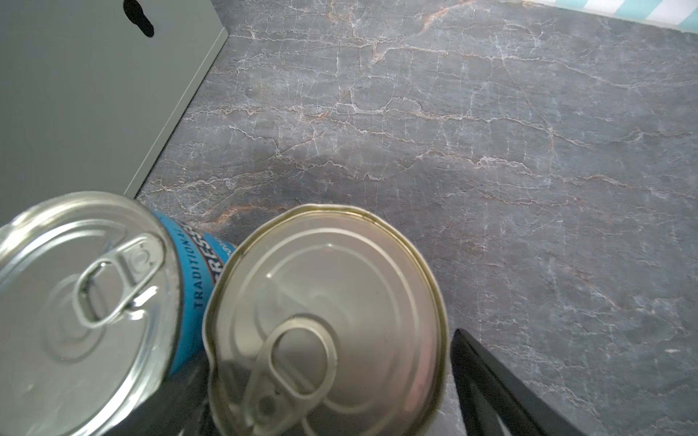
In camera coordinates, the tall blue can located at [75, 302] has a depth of 8.0 centimeters.
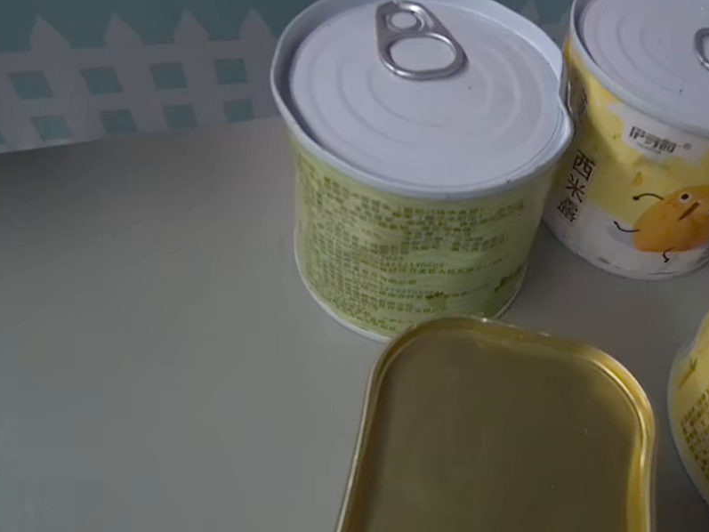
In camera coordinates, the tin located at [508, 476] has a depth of 10.1 centimeters.
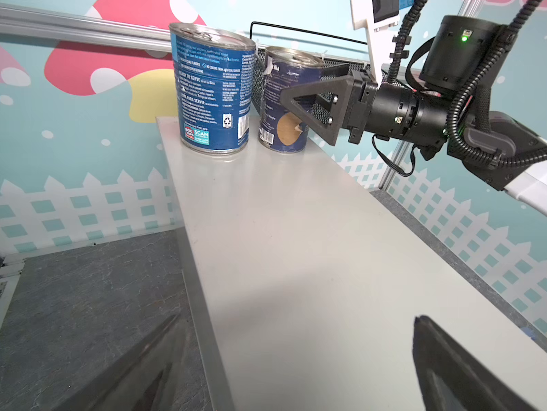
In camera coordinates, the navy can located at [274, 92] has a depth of 27.4 centimeters.
